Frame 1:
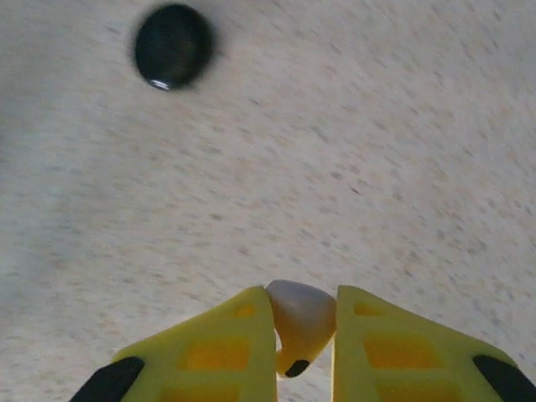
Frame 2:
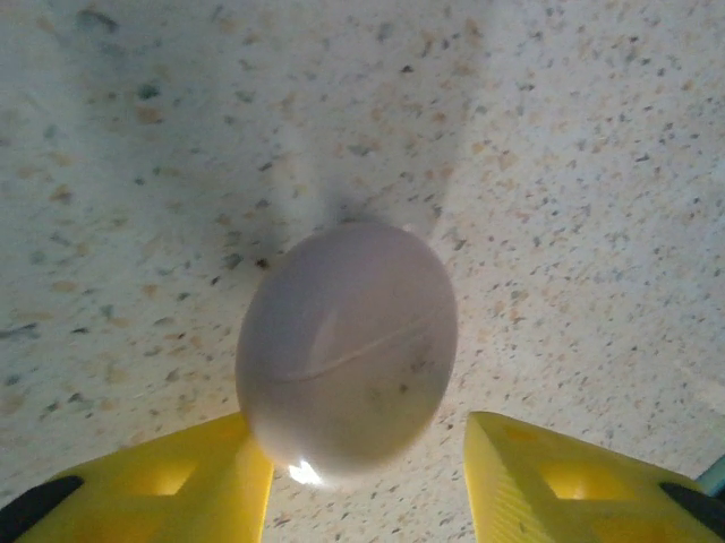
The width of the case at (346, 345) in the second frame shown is 4.3cm.
